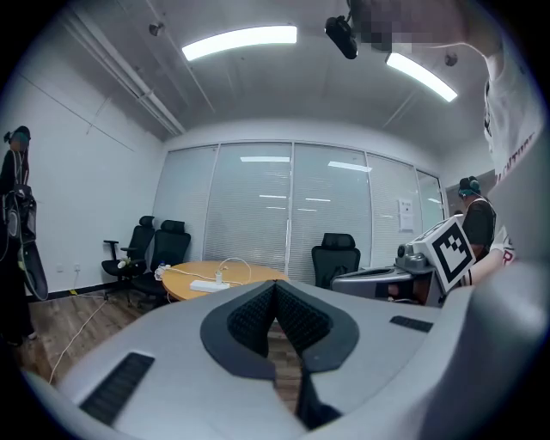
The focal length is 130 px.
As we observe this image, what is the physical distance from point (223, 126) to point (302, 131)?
4.128 ft

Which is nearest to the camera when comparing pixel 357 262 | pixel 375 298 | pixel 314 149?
pixel 375 298

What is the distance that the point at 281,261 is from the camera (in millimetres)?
1466

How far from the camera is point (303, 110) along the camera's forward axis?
1.72m

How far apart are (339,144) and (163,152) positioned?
2962mm

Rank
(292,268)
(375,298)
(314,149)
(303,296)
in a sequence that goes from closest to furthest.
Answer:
(303,296) < (375,298) < (292,268) < (314,149)

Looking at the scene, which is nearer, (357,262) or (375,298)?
(375,298)

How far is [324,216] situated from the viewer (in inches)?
59.11

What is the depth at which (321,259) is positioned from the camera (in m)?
1.23

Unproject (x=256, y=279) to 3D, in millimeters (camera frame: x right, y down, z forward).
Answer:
(-134, 471, 927)

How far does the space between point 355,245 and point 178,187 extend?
245.6cm

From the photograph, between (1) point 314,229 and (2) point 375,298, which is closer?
(2) point 375,298

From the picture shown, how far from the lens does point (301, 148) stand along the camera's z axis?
1.64 meters

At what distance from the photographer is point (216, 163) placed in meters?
1.69

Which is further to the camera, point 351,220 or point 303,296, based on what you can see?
point 351,220

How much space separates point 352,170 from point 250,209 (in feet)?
4.82

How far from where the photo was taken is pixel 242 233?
153.8 centimetres

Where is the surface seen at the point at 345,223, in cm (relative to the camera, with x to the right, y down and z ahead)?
(88.3, 7.2, 147.4)

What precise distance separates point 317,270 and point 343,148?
1.68 meters

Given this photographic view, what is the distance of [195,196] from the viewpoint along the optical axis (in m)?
1.65

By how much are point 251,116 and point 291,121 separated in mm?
659

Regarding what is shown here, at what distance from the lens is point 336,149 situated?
1610 millimetres

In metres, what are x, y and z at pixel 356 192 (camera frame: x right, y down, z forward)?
(1.074, -0.330, 1.515)
